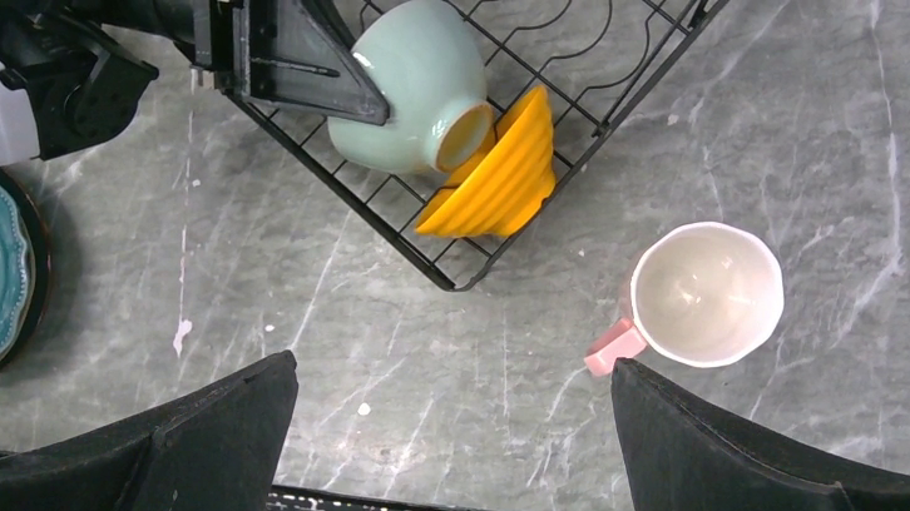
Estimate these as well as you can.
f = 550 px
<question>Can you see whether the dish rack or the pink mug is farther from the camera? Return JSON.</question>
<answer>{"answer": "dish rack"}</answer>
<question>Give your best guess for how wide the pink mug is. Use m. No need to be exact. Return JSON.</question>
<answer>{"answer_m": 0.09}</answer>
